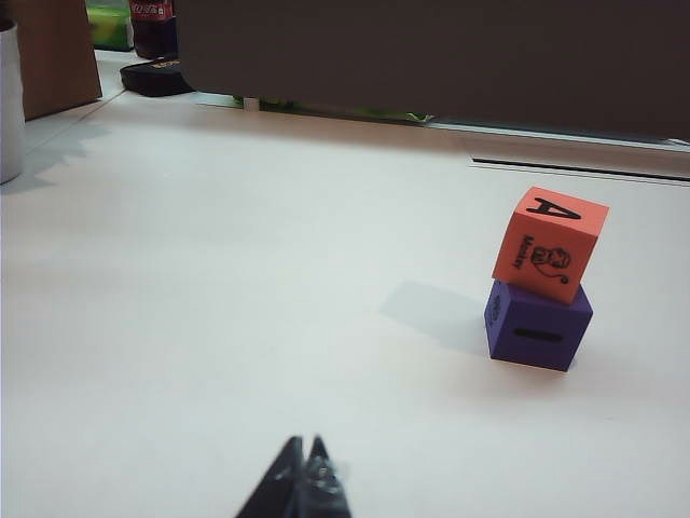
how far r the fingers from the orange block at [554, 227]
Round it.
0.24 metres
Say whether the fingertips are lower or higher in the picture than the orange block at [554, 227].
lower
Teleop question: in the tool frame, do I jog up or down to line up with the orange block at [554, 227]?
down
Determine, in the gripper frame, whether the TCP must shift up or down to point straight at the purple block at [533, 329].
down
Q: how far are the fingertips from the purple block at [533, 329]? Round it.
0.25 metres
